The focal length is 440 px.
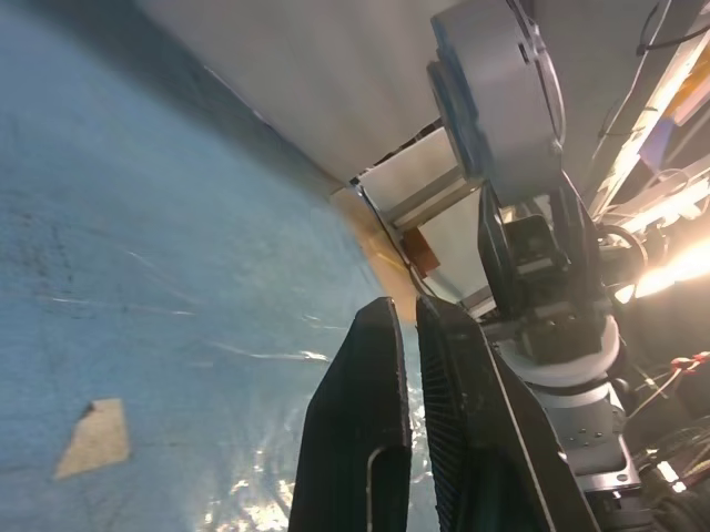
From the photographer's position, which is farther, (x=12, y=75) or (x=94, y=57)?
(x=94, y=57)

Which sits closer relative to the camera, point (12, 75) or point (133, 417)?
point (133, 417)

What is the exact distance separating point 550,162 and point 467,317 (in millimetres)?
100

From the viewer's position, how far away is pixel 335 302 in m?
0.484

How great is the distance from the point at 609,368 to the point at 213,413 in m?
0.203

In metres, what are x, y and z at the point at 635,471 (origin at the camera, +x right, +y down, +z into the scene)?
(0.170, 0.124, 0.266)

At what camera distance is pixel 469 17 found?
5.46 inches

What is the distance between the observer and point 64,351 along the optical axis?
6.61 inches

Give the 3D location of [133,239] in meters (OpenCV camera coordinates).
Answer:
(-0.126, -0.017, 0.246)

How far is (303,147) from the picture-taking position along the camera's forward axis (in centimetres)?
83.7

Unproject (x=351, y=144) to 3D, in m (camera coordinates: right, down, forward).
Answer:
(-0.013, -0.256, 0.898)

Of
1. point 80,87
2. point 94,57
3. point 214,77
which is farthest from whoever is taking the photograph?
point 214,77

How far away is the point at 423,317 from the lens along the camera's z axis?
92mm

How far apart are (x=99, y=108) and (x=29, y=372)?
21.8cm

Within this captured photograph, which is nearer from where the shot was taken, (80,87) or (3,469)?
(3,469)

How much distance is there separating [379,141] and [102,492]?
87.3cm

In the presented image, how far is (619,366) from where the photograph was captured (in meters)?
0.230

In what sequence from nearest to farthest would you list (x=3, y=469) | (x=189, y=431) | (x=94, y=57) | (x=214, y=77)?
(x=3, y=469) < (x=189, y=431) < (x=94, y=57) < (x=214, y=77)

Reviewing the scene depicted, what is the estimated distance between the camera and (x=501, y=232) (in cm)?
18.8

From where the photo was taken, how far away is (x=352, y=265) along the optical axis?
2.127ft

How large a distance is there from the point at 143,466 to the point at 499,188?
17.4 cm

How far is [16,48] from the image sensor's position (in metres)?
0.257

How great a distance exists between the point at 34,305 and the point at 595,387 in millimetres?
265
